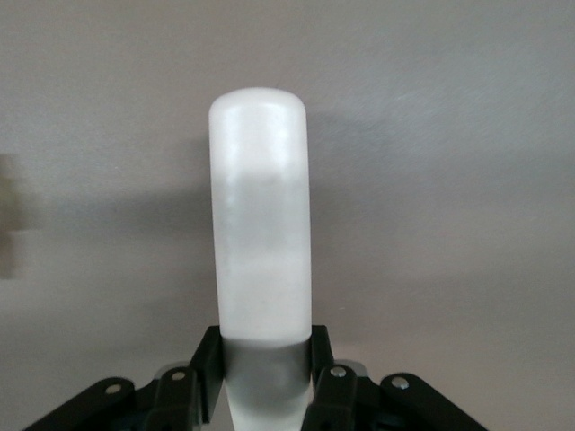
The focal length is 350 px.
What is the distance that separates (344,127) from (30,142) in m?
0.194

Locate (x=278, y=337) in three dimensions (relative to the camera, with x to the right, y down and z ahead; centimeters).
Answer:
(-0.5, 4.7, 13.5)

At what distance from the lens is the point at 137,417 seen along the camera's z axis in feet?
0.341

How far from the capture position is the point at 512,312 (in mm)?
221

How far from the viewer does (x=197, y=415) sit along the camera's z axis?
10.2cm

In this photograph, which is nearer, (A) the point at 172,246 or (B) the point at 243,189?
(B) the point at 243,189

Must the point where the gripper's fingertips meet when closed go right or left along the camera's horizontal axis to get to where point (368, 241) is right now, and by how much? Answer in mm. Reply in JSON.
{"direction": "right", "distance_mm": 61}

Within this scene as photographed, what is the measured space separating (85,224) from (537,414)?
32.3 cm

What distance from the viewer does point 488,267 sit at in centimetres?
21.8

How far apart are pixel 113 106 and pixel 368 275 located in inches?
7.46

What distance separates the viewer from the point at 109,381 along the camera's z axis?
0.108m

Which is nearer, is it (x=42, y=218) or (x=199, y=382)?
(x=199, y=382)

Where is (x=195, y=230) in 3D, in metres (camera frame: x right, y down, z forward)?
(-0.060, 0.009, 0.221)

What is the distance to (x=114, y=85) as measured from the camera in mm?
207

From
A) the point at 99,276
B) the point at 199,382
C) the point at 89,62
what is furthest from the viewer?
the point at 99,276

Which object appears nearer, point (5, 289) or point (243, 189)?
point (243, 189)

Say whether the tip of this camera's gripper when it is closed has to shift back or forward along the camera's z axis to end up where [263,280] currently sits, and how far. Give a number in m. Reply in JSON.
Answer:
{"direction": "back", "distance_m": 0.032}

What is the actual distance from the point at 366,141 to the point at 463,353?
0.503 feet

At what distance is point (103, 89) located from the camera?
20.7 cm

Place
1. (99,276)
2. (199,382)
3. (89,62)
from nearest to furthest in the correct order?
(199,382), (89,62), (99,276)

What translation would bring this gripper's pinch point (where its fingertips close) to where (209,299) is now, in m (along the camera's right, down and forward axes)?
(-0.042, -0.005, 0.065)

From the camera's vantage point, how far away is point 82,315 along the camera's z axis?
9.10 inches

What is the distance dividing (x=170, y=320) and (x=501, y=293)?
216 millimetres

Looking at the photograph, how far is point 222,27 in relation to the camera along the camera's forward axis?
19.9cm

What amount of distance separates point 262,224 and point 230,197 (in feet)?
0.052

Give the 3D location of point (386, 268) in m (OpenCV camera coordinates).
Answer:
(0.062, 0.033, 0.222)

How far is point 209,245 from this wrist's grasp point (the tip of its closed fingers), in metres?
0.082
